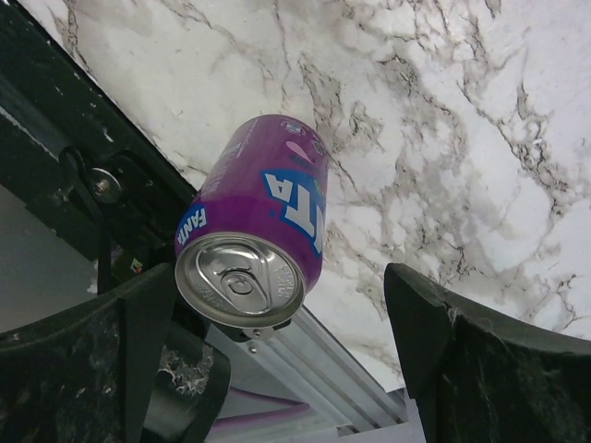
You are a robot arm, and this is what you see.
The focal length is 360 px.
<question>my fingertips and the can, less than 0.4 in apart?</question>
<answer>No</answer>
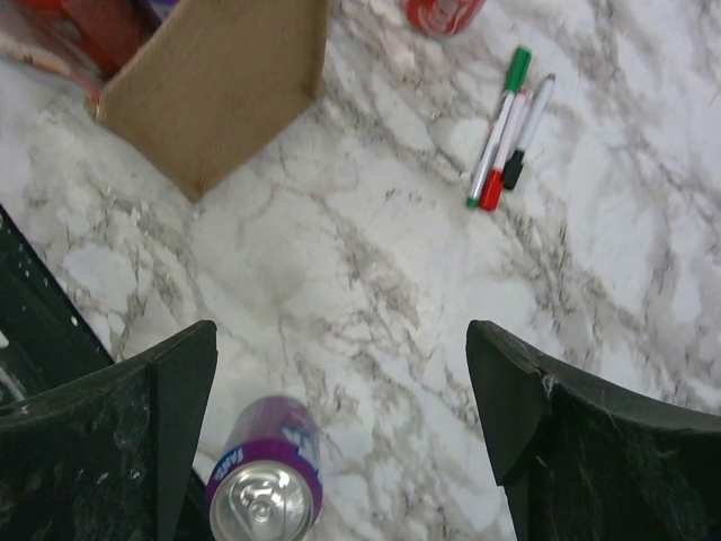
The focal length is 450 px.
<question>my fingertips and the red can at <436, 17>, less than 8 in apart?</question>
<answer>No</answer>
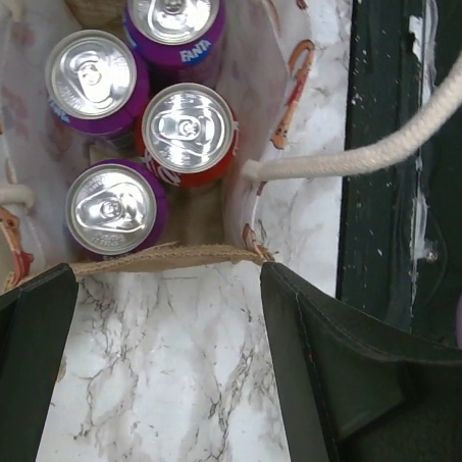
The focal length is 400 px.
<question>my fingertips and the white handle at <402, 140>, less than 1.6 in apart?</question>
<answer>No</answer>
